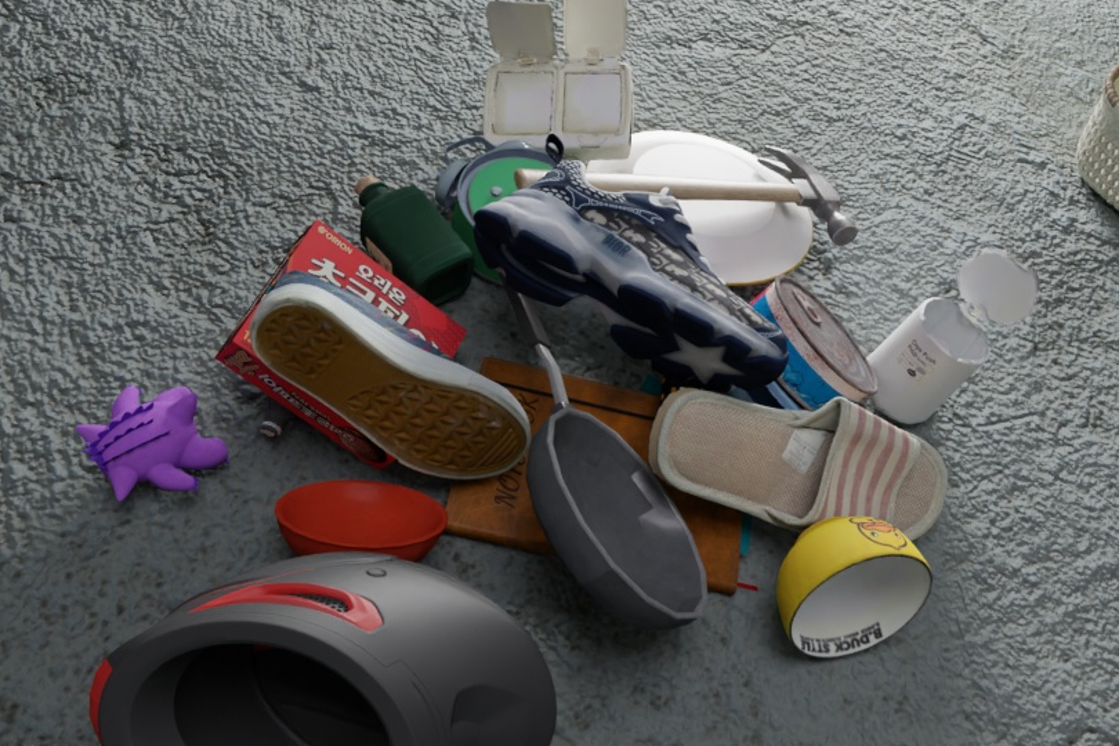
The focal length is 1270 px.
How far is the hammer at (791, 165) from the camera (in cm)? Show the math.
Opposite edges: (515, 173), (857, 236)
Real size across the view ≈ 31.9 cm
Size in the image = √((857 - 515)² + (236 - 173)²) = 348 px
Depth = focal length · real size / size in the image = 1270 · 31.9 / 348 = 116.4 cm
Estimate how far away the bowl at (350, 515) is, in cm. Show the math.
Opposite edges: (274, 514), (447, 523)
Real size across the view ≈ 12.4 cm
Size in the image = √((447 - 274)² + (523 - 514)²) = 173 px
Depth = focal length · real size / size in the image = 1270 · 12.4 / 173 = 91.0 cm
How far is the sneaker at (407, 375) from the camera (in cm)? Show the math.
Opposite edges: (260, 299), (521, 462)
Real size across the view ≈ 23.1 cm
Size in the image = √((521 - 260)² + (462 - 299)²) = 308 px
Depth = focal length · real size / size in the image = 1270 · 23.1 / 308 = 95.2 cm
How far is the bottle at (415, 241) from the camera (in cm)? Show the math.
Opposite edges: (356, 183), (466, 292)
Real size across the view ≈ 13.4 cm
Size in the image = √((466 - 356)² + (292 - 183)²) = 155 px
Depth = focal length · real size / size in the image = 1270 · 13.4 / 155 = 109.8 cm
